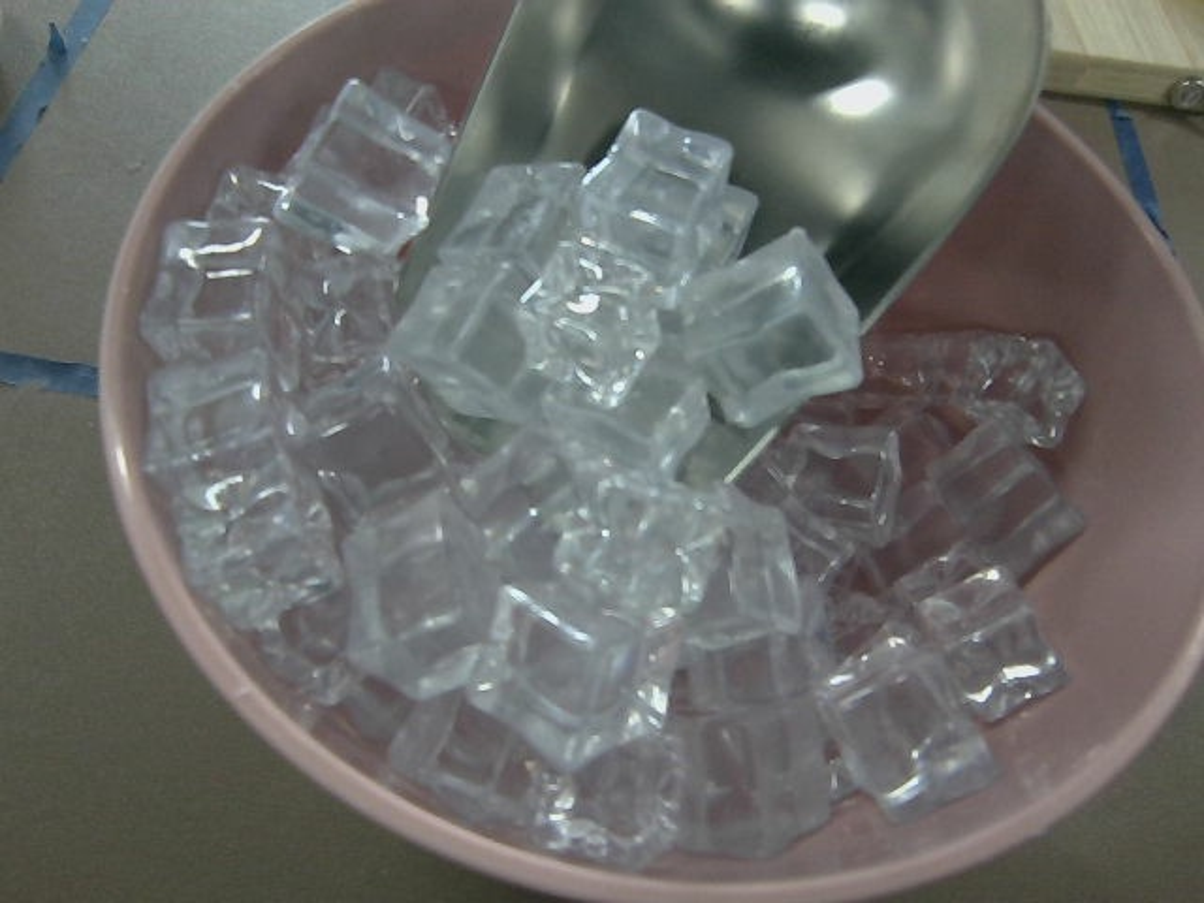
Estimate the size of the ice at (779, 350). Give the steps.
Actual size ≈ 2.8 cm
Edge pixels: (736, 263), (804, 400)
Apparent size = √((804 − 736)² + (400 − 263)²) = 153 px
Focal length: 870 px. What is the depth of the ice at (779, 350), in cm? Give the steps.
Distance = focal length × actual size ÷ apparent size = 870 × 2.8 ÷ 153 = 15.9 cm
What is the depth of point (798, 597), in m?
0.160
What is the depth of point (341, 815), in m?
0.201
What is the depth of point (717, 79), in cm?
17.5
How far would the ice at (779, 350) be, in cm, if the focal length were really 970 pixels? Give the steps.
Distance = focal length × actual size ÷ apparent size = 970 × 2.8 ÷ 153 = 17.8 cm
